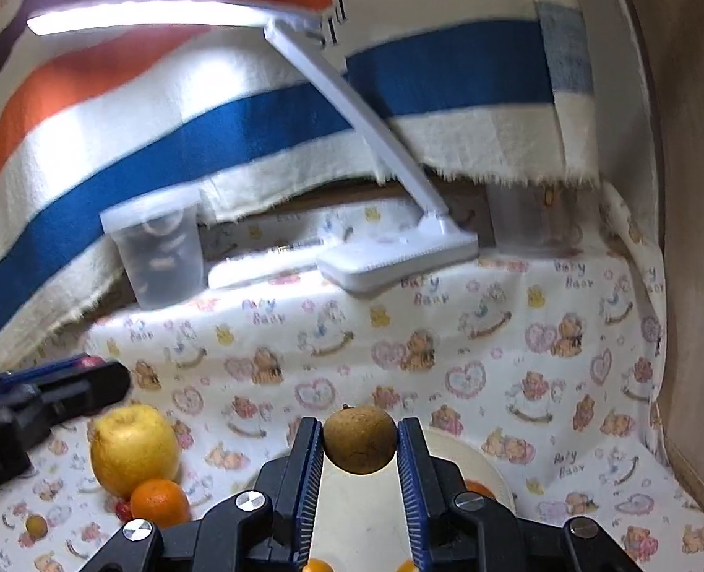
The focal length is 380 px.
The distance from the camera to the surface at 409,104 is 261 millimetres.
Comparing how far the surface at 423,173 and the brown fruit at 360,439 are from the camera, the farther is the surface at 423,173.
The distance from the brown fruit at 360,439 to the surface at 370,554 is 160 millimetres.
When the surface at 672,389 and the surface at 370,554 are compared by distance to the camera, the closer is the surface at 370,554.
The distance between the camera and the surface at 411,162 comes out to 302 millimetres.
